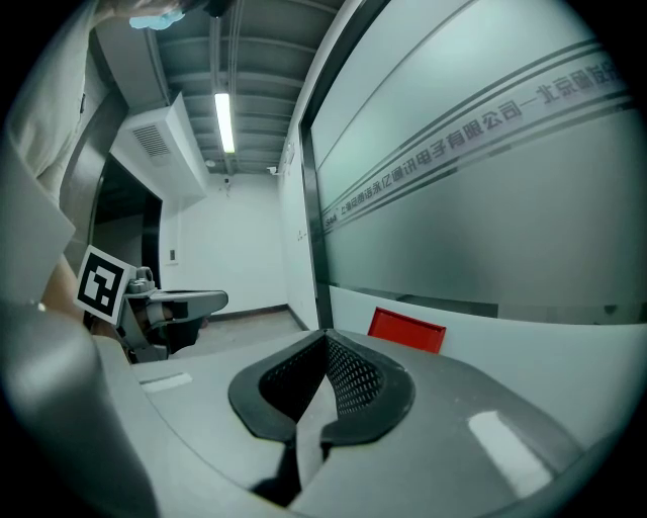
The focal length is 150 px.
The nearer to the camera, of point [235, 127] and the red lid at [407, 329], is the red lid at [407, 329].
